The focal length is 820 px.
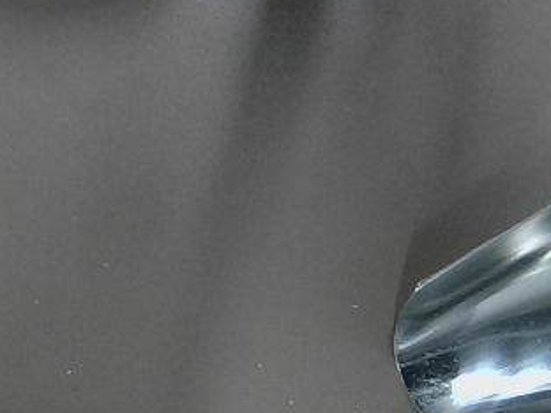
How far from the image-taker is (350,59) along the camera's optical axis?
0.332m

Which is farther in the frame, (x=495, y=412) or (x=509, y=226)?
(x=509, y=226)

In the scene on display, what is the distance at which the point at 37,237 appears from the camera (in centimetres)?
31.6

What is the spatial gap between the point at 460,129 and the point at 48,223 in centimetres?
16.5

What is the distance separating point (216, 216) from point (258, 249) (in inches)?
0.84

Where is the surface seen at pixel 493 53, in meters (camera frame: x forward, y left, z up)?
(0.335, -0.084, 0.059)

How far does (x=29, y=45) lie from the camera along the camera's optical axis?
0.325 meters

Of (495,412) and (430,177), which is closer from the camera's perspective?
(495,412)

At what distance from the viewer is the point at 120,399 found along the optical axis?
0.310m

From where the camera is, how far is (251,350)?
0.315 m

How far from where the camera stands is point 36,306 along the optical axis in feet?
1.025

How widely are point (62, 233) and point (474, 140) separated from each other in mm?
165

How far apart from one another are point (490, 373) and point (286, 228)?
93mm

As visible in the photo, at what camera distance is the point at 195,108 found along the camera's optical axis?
0.326 m

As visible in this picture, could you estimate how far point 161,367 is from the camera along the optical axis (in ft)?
1.024

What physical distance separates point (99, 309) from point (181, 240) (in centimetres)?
4.2

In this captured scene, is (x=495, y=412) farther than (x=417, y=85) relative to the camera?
No

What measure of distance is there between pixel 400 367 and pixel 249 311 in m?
0.062

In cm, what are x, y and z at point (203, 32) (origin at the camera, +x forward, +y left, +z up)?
(33.0, 2.9, 6.8)

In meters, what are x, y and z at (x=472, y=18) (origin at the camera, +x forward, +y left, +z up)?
(0.337, -0.076, 0.073)

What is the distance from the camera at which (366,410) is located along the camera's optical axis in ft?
1.033
